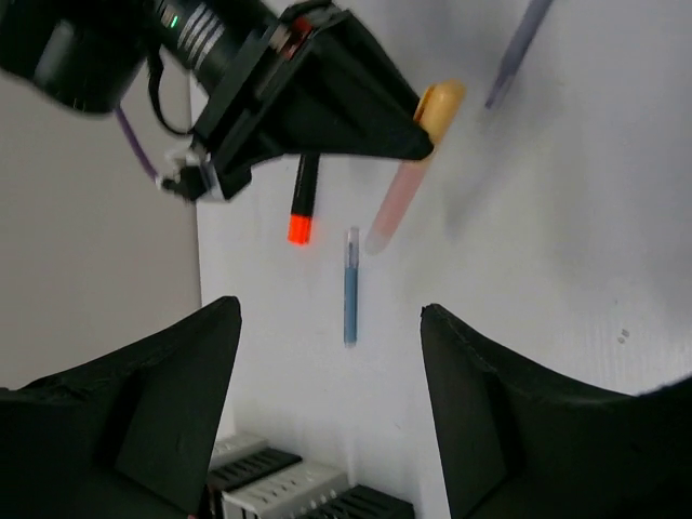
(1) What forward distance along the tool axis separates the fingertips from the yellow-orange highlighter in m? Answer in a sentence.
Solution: Measured along the approach axis, the fingertips are short of the yellow-orange highlighter by 0.115 m.
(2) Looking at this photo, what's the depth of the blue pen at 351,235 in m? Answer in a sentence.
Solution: The camera is separated from the blue pen at 351,235 by 0.427 m.
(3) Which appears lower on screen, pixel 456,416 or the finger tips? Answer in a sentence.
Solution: Pixel 456,416 is lower in the photo.
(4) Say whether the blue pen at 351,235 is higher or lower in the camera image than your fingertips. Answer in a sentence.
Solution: In the camera image, the blue pen at 351,235 appears higher than the fingertips.
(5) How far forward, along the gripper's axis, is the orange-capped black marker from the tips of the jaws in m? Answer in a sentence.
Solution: Moving straight along its axis, the tool tip reaches the level of the orange-capped black marker after 0.288 m.
